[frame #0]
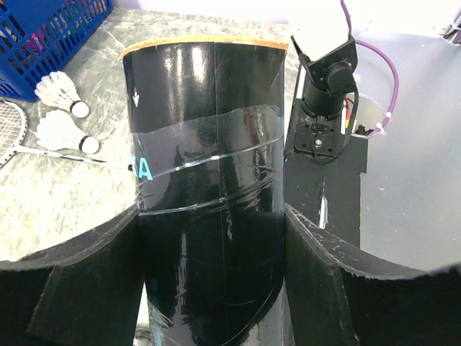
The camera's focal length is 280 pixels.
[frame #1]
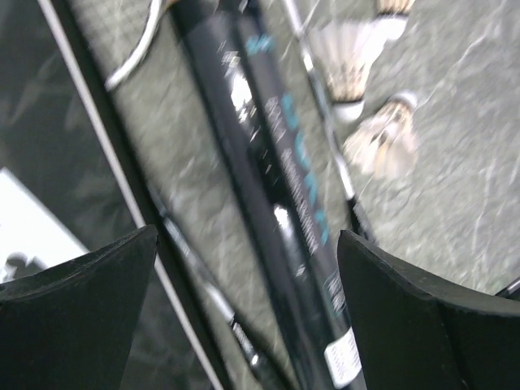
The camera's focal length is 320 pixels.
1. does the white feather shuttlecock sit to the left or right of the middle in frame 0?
left
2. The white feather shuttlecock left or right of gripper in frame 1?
right
